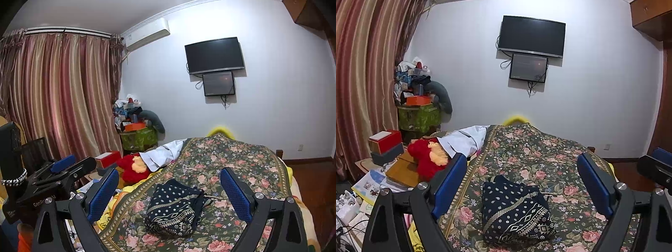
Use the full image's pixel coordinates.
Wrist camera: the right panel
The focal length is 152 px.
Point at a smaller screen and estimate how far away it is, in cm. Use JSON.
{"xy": [528, 70], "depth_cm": 162.3}
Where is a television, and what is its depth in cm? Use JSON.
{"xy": [531, 36], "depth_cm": 154.9}
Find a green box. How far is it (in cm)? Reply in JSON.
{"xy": [419, 114], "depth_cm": 134.6}
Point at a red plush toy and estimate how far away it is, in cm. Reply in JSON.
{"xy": [427, 159], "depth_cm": 57.9}
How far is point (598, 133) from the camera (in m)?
1.84
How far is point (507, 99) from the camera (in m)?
1.78
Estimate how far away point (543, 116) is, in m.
1.81
